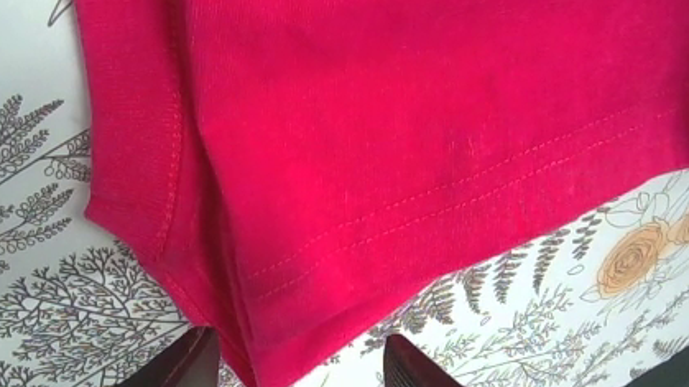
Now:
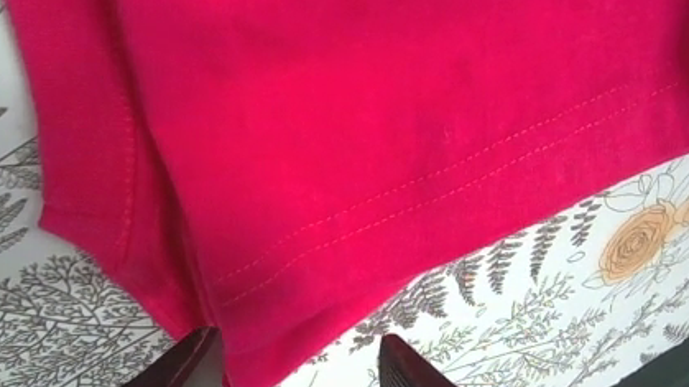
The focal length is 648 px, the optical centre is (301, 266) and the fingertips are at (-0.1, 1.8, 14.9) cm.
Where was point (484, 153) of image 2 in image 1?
[504, 165]
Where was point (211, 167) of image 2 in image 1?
[252, 166]
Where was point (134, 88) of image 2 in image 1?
[188, 88]
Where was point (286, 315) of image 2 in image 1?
[312, 313]
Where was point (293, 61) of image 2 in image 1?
[337, 70]
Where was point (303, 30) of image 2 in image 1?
[349, 40]
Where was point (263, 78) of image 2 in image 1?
[308, 84]
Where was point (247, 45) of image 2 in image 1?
[297, 52]
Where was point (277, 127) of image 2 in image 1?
[316, 131]
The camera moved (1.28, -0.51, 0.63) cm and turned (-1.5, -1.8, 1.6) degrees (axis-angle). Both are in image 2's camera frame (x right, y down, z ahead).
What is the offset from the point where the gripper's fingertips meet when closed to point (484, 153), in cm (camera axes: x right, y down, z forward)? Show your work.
Same point in image 1: (504, 165)
Lens distortion: small
With the camera's turn undone = (504, 165) rotated by (1.5, 1.8, -1.6) degrees = (524, 140)
Disparity in x = 524 − 484 = 40 px
Pixels from centre = 524 − 301 = 223 px
Depth = (focal length × move right − pixels from centre × move ahead) ÷ disparity = (648 × 1.28 − 223 × 0.63) ÷ 40 = (829.44 − 140.49) ÷ 40 = 688.95 ÷ 40 = 17.2 cm
Right of the camera = (x − centre x) × depth ÷ focal length = (484 − 301) × 17.2 ÷ 648 = 4.9 cm
Down from the camera = (y − centre y) × depth ÷ focal length = (153 − 266) × 17.2 ÷ 648 = -3.0 cm
Offset = (right, down, depth) − fingertips = (4.9, -3.0, 17.2) − (-0.1, 1.8, 14.9) = (5.0, -4.8, 2.3) cm
Between the fingers? no
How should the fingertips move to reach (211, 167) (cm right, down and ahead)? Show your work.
Same point in image 1: (252, 166)
Lens distortion: small
With the camera's turn undone = (252, 166) rotated by (1.5, 1.8, -1.6) degrees = (269, 150)
Disparity in x = 269 − 211 = 58 px
Pixels from centre = 269 − 301 = -32 px
Depth = (focal length × move right − pixels from centre × move ahead) ÷ disparity = (648 × 1.28 − (-32) × 0.63) ÷ 58 = (829.44 − (-20.16)) ÷ 58 = 849.6 ÷ 58 = 14.6 cm
Right of the camera = (x − centre x) × depth ÷ focal length = (211 − 301) × 14.6 ÷ 648 = -2.0 cm
Down from the camera = (y − centre y) × depth ÷ focal length = (167 − 266) × 14.6 ÷ 648 = -2.2 cm
Offset = (right, down, depth) − fingertips = (-2.0, -2.2, 14.6) − (-0.1, 1.8, 14.9) = (-1.9, -4.0, -0.3) cm
Between the fingers? no
